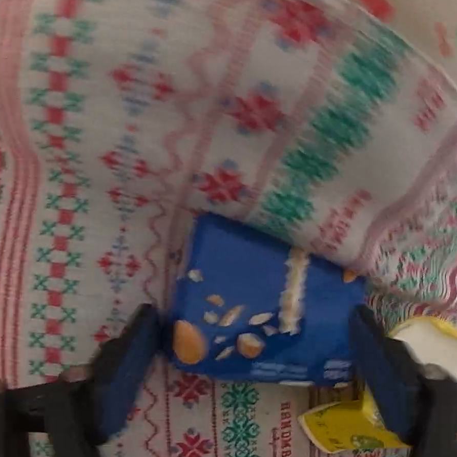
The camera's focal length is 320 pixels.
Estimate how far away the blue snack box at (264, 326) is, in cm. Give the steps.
True size ≈ 5.6 cm
Edge pixels: (251, 380), (285, 244)
Size in pixels = √((285 − 251)² + (380 − 244)²) = 140 px
Depth = focal length × true size / size in pixels = 320 × 5.6 / 140 = 12.8 cm
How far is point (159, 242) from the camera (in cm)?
13.1
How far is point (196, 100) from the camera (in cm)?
7.8
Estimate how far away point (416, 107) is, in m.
0.082
